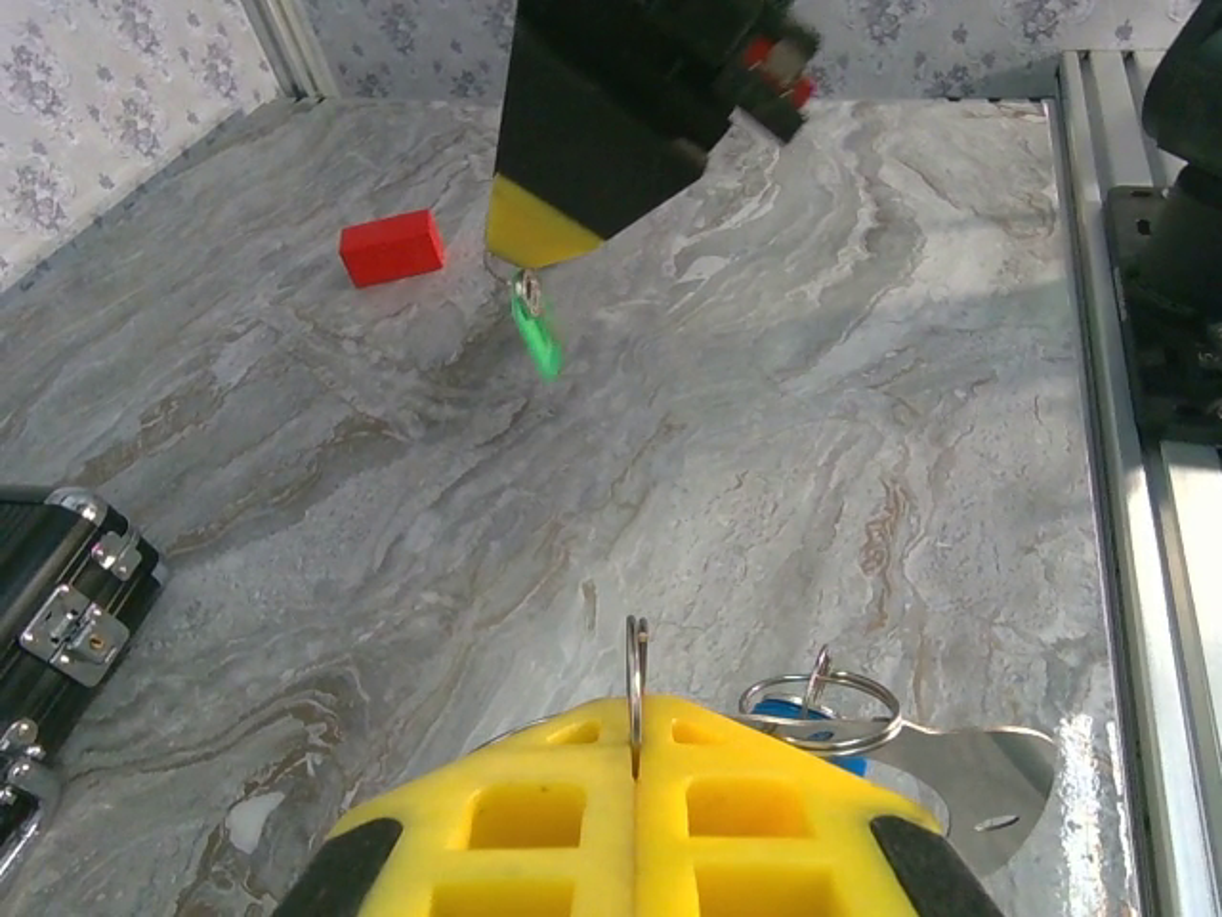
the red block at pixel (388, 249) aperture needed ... 3.7 centimetres
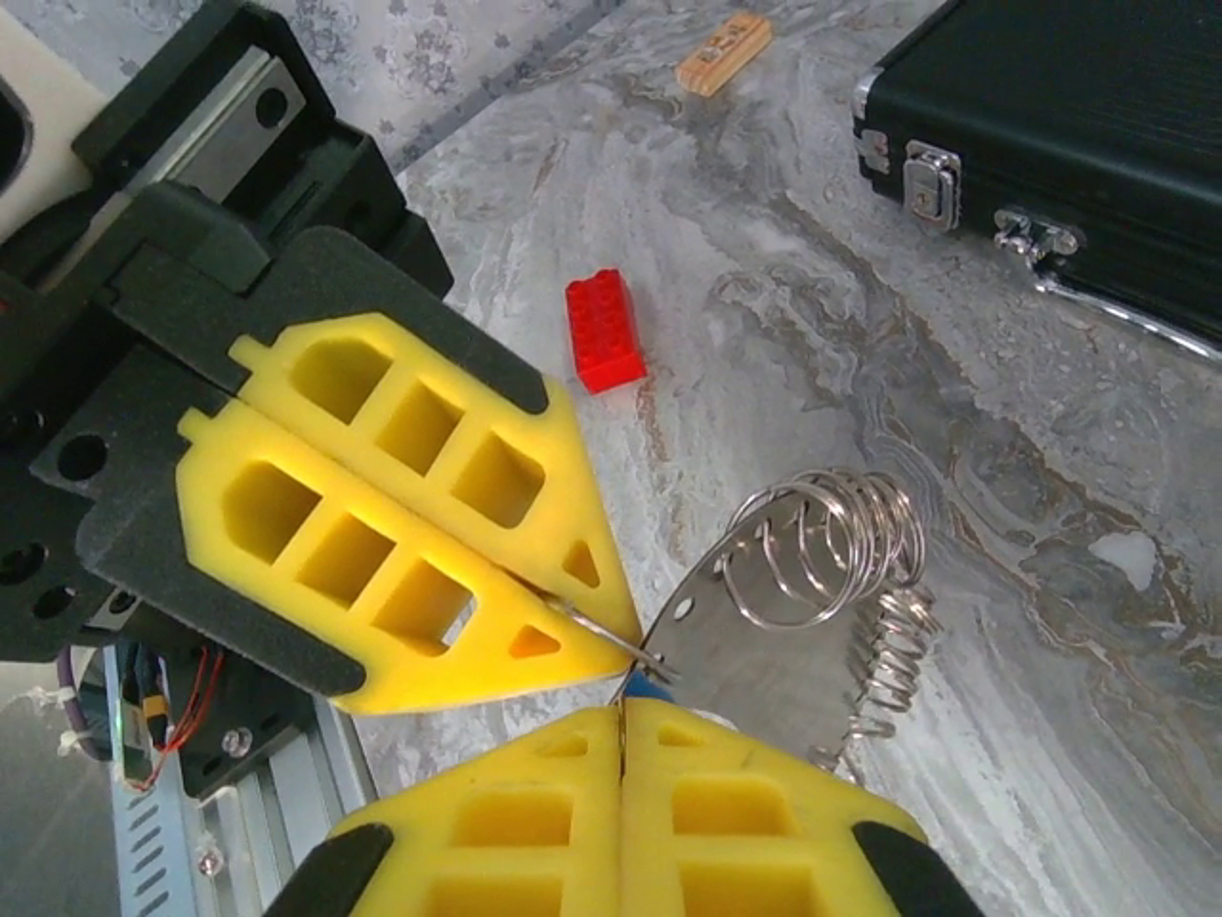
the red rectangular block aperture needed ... 3.3 centimetres
